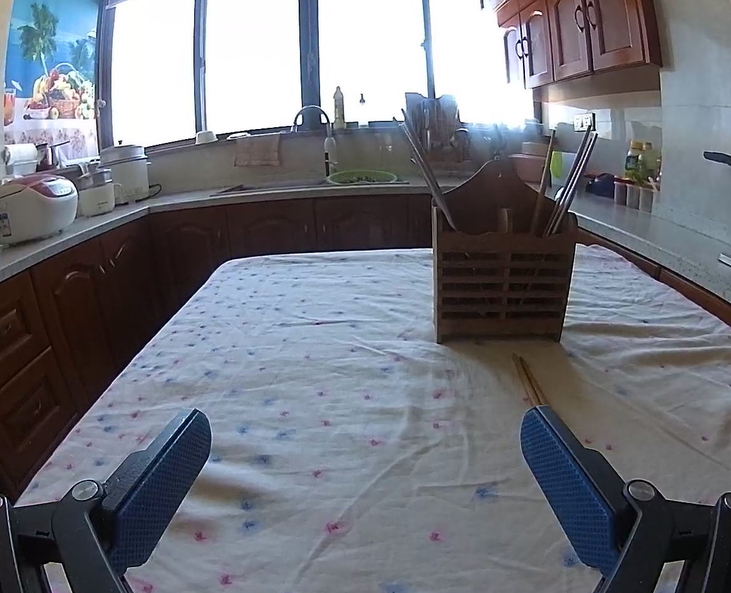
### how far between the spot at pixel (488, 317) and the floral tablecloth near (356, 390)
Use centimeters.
16.0cm or so.

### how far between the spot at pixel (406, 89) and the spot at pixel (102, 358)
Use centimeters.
195.6cm or so.

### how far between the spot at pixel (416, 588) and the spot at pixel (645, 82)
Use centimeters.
150.7cm or so.

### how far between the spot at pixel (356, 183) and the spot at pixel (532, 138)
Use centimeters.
110.3cm or so.

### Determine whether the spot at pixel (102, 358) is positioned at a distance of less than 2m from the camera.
yes

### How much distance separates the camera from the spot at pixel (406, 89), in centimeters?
Looks like 194.0cm.

